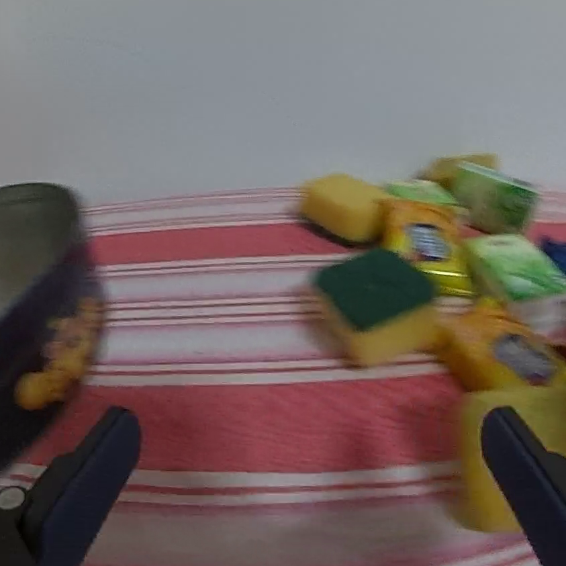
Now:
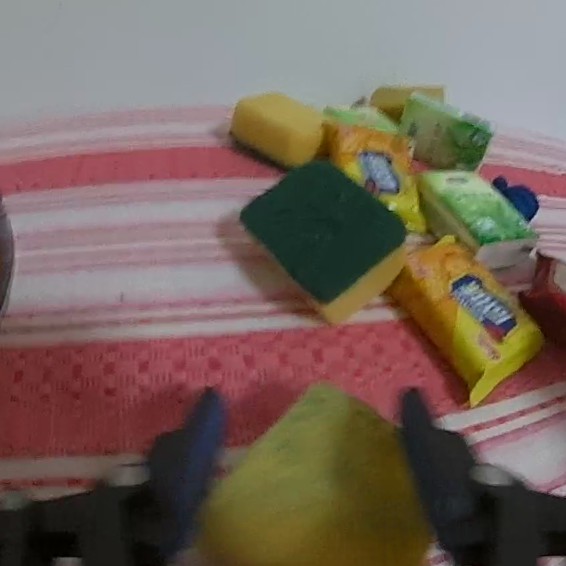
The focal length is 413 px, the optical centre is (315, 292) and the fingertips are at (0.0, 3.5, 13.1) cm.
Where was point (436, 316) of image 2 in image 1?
[478, 372]
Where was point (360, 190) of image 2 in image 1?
[402, 262]
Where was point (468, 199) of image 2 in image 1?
[506, 260]
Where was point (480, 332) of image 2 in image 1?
[520, 385]
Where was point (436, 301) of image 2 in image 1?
[478, 359]
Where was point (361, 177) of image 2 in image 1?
[410, 248]
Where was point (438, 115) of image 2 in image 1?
[487, 181]
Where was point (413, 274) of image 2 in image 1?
[457, 335]
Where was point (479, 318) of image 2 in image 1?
[520, 372]
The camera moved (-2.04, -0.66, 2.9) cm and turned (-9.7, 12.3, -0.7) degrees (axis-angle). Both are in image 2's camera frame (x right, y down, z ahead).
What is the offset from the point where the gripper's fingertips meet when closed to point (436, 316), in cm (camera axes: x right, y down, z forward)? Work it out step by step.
In image 1: (478, 372)
Lens distortion: too large to triangulate
Depth ≈ 18.0 cm
Right of the camera ≈ 5.5 cm
Down from the camera ≈ 1.1 cm
Offset = (right, down, depth) - fingertips = (5.5, 1.1, 18.0) - (0.0, 3.5, 13.1) = (5.5, -2.4, 4.9) cm
Would closing now pinch that exact spot? no
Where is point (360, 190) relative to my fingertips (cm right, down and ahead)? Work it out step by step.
In image 1: (402, 262)
Lens distortion: small
Without the rotation = (402, 262) rotated by (9.7, -12.3, 0.7) degrees = (314, 192)
Shift in x = 314 - 360 = -46 px
Pixels from centre = 314 - 315 = -1 px
Depth = (focal length × move right - pixels from centre × move ahead) / shift = (413 × (-2.04) - (-1) × 2.9) / (-46) = (-842.52 - (-2.9)) / (-46) = -839.62 / (-46) = 18.3 cm
Right of the camera ≈ 2.1 cm
Down from the camera ≈ -4.7 cm
Offset = (right, down, depth) - fingertips = (2.1, -4.7, 18.3) - (0.0, 3.5, 13.1) = (2.1, -8.2, 5.2) cm
Would closing now pinch that exact spot? no
